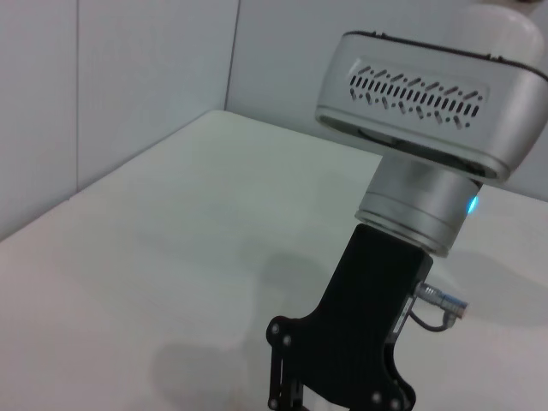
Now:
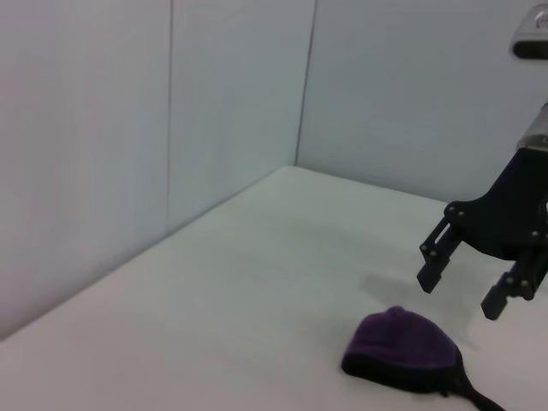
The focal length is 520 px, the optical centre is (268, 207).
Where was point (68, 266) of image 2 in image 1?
out of view
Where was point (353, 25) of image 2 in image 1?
out of view
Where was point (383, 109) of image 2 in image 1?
[320, 51]
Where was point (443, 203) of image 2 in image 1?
[377, 154]
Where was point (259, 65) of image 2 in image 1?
out of view
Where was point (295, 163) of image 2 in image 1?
[225, 106]
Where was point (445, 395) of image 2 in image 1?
hidden
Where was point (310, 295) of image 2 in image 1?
[239, 259]
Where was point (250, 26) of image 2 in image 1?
out of view
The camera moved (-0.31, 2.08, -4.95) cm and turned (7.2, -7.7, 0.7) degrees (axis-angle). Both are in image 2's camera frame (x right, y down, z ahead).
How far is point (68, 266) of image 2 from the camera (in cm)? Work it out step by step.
Match in image 1: out of view, so can't triangulate
Estimated depth ~ 48.8 cm
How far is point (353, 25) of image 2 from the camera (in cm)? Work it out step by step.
Match in image 1: out of view, so can't triangulate
Estimated depth ~ 81.1 cm
